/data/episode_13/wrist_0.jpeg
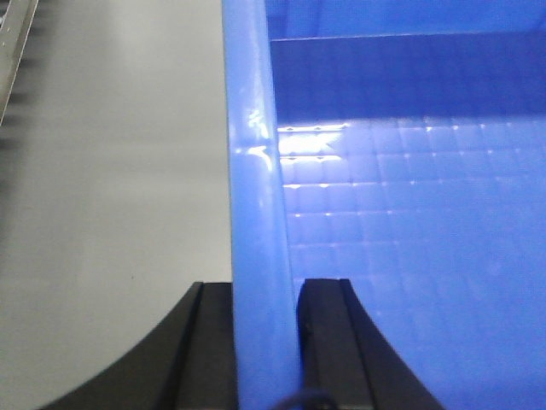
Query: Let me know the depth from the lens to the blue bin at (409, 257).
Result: 0.251 m
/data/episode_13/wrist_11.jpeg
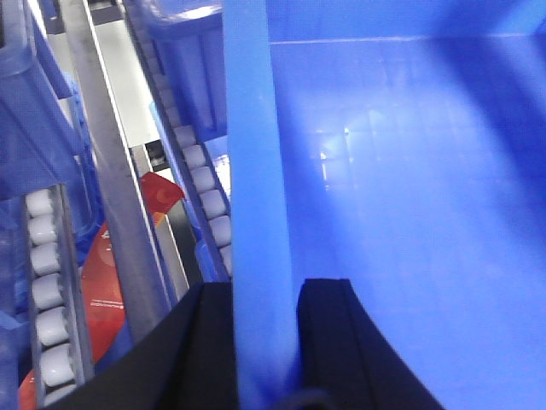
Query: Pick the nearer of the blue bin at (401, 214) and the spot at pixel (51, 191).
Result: The blue bin at (401, 214)
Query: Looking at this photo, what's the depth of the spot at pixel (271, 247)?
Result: 0.100 m
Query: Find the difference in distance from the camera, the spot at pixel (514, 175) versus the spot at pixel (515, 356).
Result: 0.053 m
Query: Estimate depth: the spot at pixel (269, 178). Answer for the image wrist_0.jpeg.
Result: 0.093 m
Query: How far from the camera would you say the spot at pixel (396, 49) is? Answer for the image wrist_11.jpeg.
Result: 0.344 m
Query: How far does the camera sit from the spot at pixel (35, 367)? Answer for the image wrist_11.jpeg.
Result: 0.369 m
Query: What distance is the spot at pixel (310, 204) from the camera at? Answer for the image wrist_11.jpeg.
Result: 0.289 m
